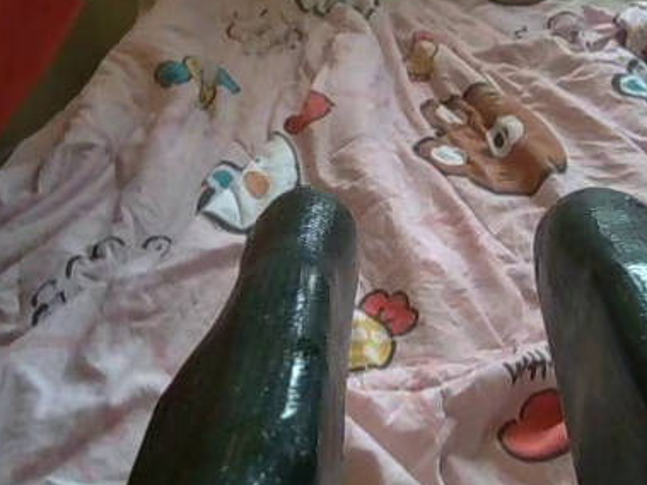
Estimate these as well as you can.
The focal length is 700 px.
How much distance separates the camera from pixel (149,456)? Answer in a sentence.
From the look of it, pixel (149,456) is 2.6 inches from the camera.
What's the depth to pixel (379,376)? Answer in a sentence.
From the look of it, pixel (379,376) is 17.4 inches from the camera.
what depth is pixel (605,64) at
Answer in a sentence.
The distance from the camera to pixel (605,64) comes out to 33.9 inches.
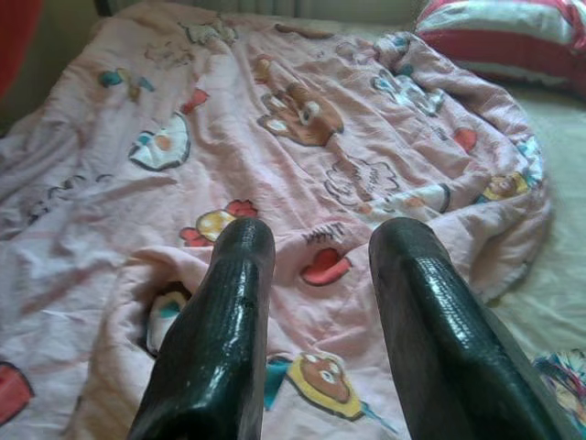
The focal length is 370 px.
How much distance separates the camera from pixel (549,236)? Answer in a sentence.
From the look of it, pixel (549,236) is 22.0 inches from the camera.
What's the depth to pixel (126,40)? Answer in a sentence.
From the look of it, pixel (126,40) is 32.9 inches from the camera.
what depth is pixel (146,137) at
Answer in a sentence.
The distance from the camera to pixel (146,137) comes out to 23.8 inches.
